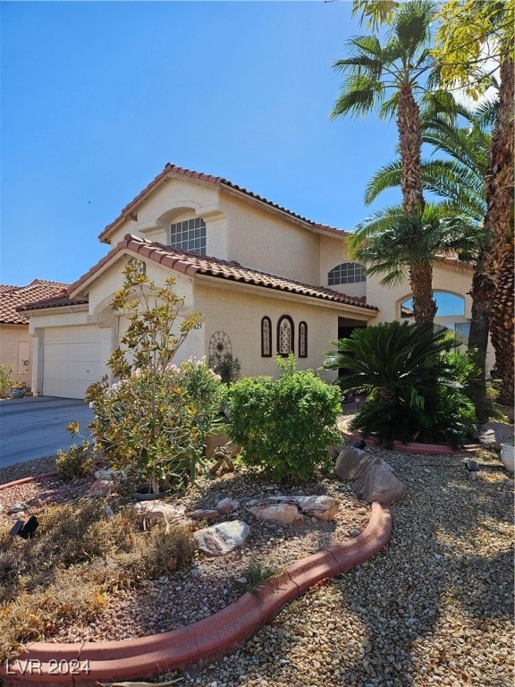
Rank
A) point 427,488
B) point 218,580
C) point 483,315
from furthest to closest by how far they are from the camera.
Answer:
point 483,315
point 427,488
point 218,580

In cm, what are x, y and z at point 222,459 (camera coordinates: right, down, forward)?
(-52, 171, 604)

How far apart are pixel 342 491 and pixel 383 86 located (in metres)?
12.9

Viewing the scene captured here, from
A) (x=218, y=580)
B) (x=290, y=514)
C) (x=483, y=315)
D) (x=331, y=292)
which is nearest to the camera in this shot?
(x=218, y=580)

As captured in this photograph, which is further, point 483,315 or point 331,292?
point 331,292

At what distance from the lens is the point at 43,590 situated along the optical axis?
3.12 metres

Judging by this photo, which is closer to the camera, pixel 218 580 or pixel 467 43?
pixel 218 580

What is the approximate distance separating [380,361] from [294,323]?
6.64m

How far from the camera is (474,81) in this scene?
7.23 m

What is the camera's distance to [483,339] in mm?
11023

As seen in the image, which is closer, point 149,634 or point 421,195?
point 149,634

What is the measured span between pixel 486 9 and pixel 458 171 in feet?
30.2

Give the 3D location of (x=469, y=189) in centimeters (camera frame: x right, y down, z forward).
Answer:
(723, -525, 1395)

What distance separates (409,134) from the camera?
12414 millimetres

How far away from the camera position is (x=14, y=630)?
8.84 ft

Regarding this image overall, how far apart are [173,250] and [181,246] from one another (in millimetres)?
4489

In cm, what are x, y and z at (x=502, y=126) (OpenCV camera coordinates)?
(645, -572, 1080)

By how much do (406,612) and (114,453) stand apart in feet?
11.2

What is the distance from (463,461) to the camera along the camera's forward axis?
6.87m

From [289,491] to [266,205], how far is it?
12.9 m

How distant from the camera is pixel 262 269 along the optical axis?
16266 millimetres

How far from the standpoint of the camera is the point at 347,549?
12.4ft

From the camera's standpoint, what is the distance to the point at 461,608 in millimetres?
3191
